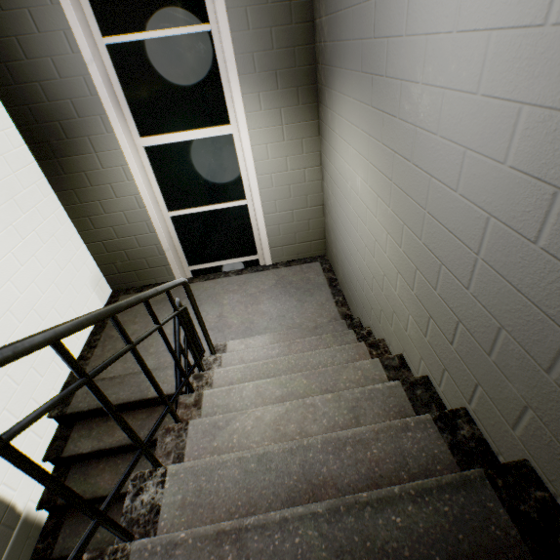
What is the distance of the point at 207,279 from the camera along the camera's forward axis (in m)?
4.30

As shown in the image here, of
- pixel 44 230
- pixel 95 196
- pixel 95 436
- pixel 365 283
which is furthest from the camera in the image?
pixel 95 196

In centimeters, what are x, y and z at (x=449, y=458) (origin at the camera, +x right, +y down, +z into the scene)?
(69, 72, 125)

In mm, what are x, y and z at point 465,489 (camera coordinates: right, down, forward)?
(612, 687, 1014)

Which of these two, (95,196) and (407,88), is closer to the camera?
(407,88)

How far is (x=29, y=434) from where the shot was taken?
2730 millimetres

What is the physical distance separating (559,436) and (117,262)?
14.5 ft

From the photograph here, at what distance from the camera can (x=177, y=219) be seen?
13.3 ft

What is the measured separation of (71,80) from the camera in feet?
9.67

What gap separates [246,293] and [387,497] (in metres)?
3.07

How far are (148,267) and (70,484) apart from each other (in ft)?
7.88

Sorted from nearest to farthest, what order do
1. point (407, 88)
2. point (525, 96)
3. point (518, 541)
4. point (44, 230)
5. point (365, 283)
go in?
point (525, 96), point (518, 541), point (407, 88), point (365, 283), point (44, 230)

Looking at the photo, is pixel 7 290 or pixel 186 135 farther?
pixel 186 135

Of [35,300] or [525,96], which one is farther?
[35,300]

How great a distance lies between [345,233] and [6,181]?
316cm

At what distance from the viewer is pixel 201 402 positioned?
2015mm

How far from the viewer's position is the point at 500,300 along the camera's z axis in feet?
3.41

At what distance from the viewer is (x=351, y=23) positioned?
6.36 ft

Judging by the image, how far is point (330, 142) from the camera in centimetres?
304

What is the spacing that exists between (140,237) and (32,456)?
2.38 metres

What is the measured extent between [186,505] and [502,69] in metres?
1.84

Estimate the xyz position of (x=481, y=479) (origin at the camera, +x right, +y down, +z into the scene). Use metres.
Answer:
(0.67, 0.67, 1.03)

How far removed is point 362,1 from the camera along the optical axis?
1.72 metres
